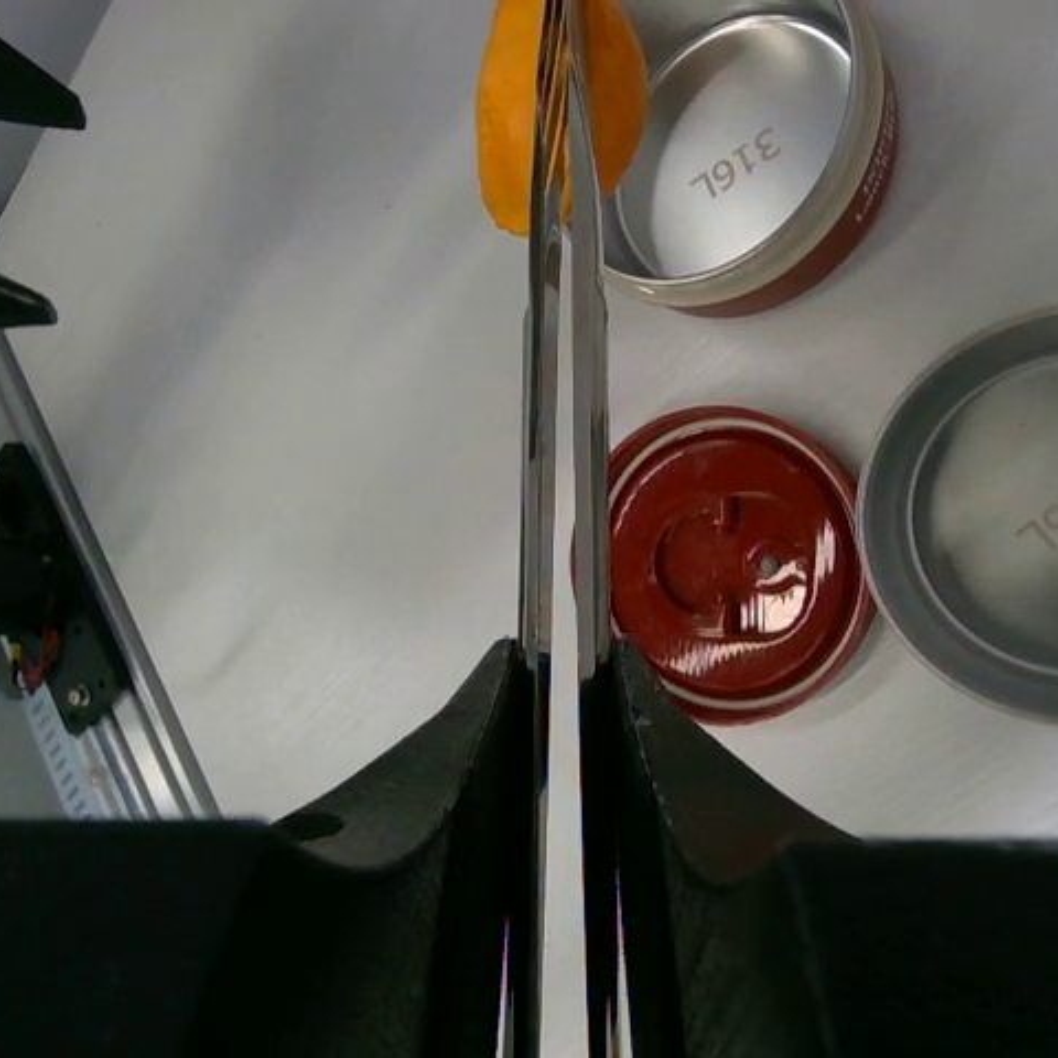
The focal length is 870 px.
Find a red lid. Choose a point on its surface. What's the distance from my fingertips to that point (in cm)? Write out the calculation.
Where the fingertips would meet: pixel (564, 654), depth ≈ 14.9 cm
Red lid: pixel (741, 594), depth ≈ 32.1 cm
Forward = object depth − fingertip depth = 32.1 − 14.9 = 17.2 cm
Right of the fingertips ≈ 6.1 cm
Down from the fingertips ≈ 0.1 cm
Straight-line distance = √(forward² + right² + down²) = √(17.2² + 6.1² + 0.1²) = 18.2 cm
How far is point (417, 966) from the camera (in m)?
0.052
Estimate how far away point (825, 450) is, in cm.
30.1
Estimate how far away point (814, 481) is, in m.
0.301
